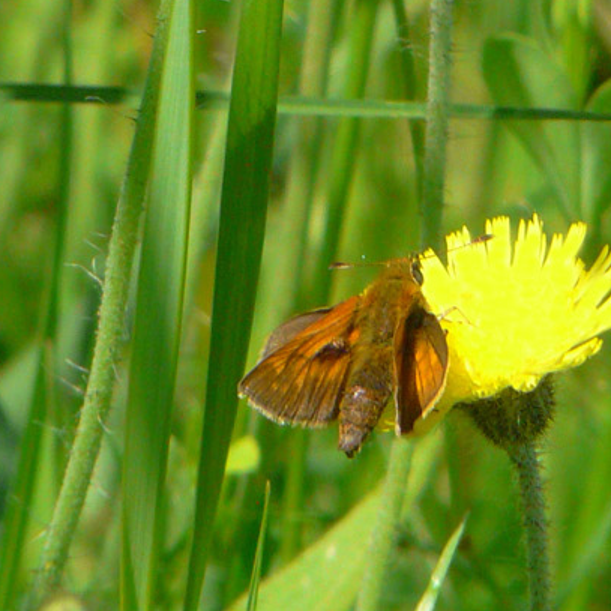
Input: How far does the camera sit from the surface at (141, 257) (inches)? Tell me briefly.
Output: The surface at (141, 257) is at a depth of 8.5 inches.
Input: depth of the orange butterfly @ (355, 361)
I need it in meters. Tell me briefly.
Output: The depth of the orange butterfly @ (355, 361) is 0.224 meters.
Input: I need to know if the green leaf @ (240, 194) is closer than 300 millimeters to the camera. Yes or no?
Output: Yes.
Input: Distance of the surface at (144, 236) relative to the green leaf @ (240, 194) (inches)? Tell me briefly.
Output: The green leaf @ (240, 194) and the surface at (144, 236) sit about 0.3 inches from each other.
